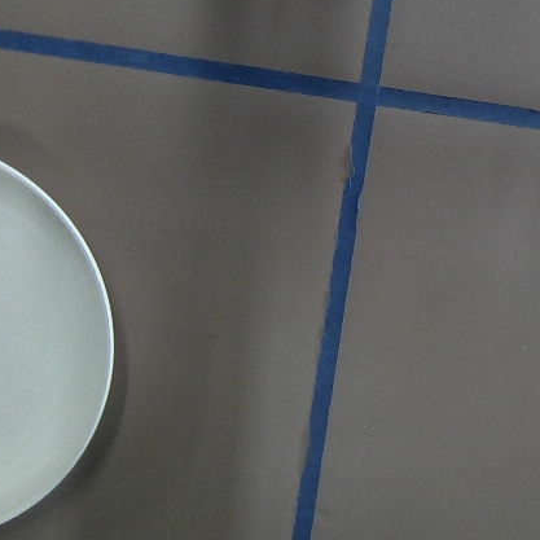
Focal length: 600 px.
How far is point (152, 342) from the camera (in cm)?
32.3
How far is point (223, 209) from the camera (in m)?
0.32
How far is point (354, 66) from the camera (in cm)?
31.3
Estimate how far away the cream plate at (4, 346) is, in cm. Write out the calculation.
Actual span: about 17.0 cm
Edge pixels: (26, 178), (26, 510)
Span in the image = 510 - 178 = 332 px
Distance = focal length * actual span / span in the image = 600 * 17.0 / 332 = 30.7 cm
